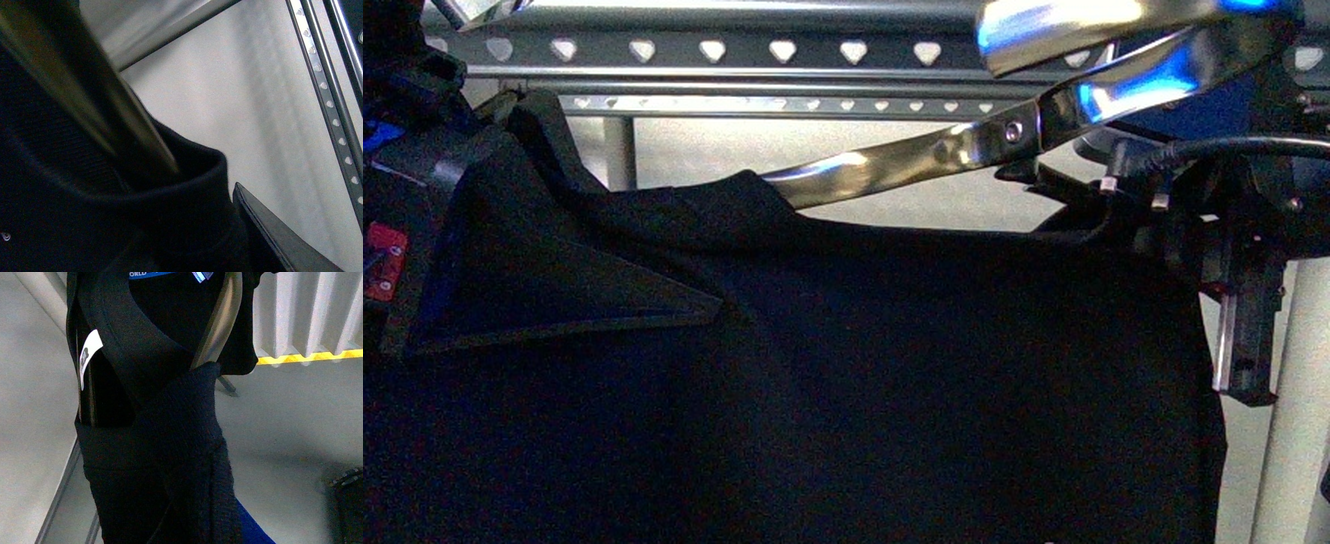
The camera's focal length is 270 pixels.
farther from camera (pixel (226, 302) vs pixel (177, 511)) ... Pixel (226, 302)
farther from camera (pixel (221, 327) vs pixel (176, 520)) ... Pixel (221, 327)
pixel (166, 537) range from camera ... 61 mm
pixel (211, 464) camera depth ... 65 mm
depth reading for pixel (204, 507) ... 64 mm
